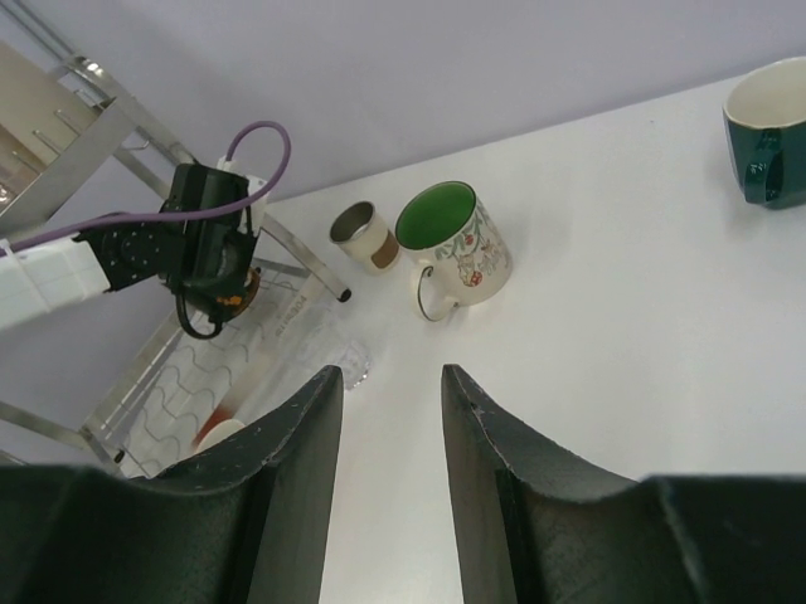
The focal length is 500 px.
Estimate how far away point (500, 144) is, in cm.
74.2
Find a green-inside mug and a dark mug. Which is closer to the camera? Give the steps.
Green-inside mug: at (432, 214), depth: about 58.6 cm
Dark mug: at (765, 107), depth: about 41.3 cm
Comparison: 41.3 < 58.6
Closer to the camera: dark mug
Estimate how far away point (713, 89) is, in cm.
58.2
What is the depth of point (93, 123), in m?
0.478
